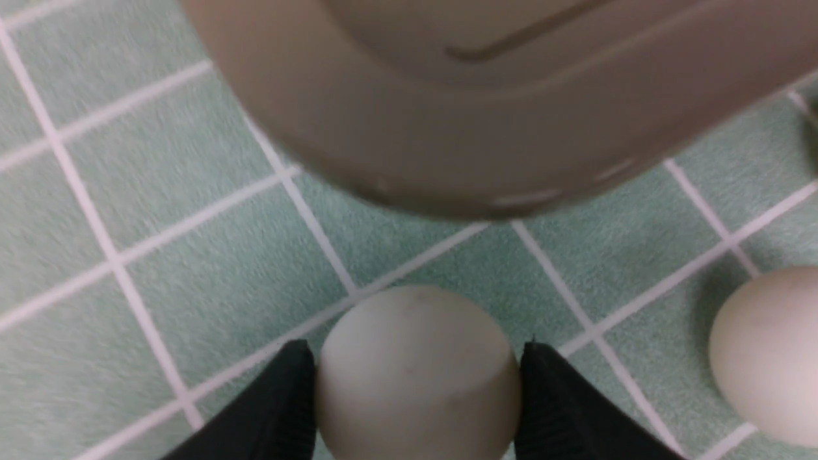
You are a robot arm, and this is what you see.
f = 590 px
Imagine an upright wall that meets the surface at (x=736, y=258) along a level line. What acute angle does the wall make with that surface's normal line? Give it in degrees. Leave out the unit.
0
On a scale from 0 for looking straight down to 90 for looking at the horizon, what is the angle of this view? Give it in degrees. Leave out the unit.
19
